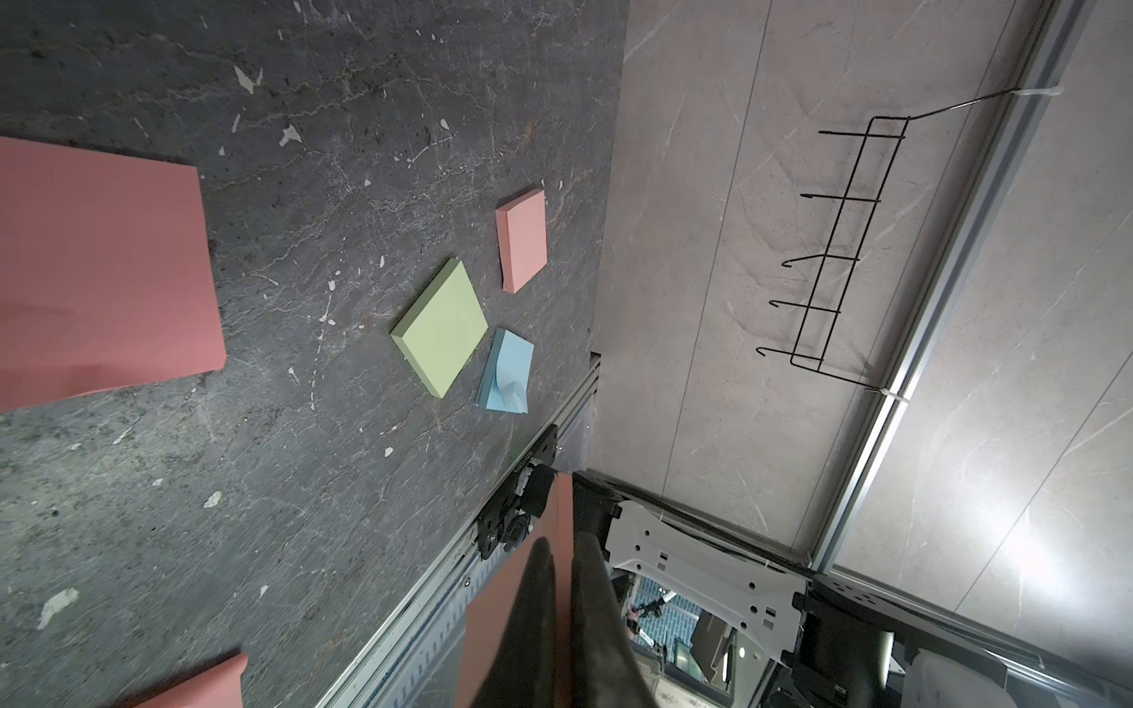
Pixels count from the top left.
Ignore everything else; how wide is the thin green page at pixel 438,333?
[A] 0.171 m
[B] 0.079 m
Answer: [B]
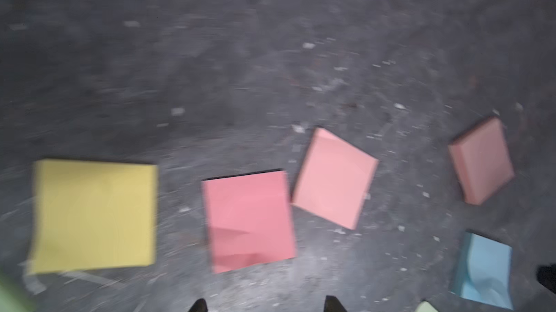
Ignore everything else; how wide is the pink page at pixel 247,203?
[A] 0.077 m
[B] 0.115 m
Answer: [A]
